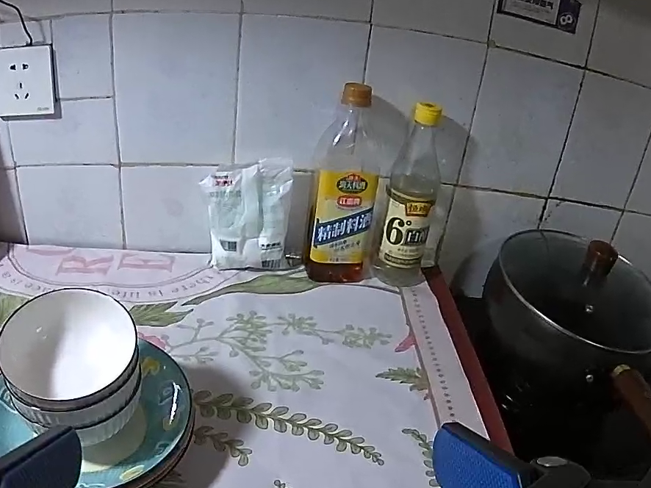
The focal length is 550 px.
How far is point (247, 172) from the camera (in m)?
0.661
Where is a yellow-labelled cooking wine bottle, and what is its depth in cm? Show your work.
Pixel: (347, 159)
Opposite edges: (316, 179), (377, 186)
Size in the image = sqrt((377 - 316)**2 + (186 - 179)**2) = 61 px
Real size ~ 7.4 cm
Depth = focal length * real size / size in the image = 550 * 7.4 / 61 = 66.7 cm
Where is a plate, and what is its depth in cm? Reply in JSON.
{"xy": [151, 438], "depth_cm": 47.7}
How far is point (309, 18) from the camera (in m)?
0.561
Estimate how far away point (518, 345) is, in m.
0.568
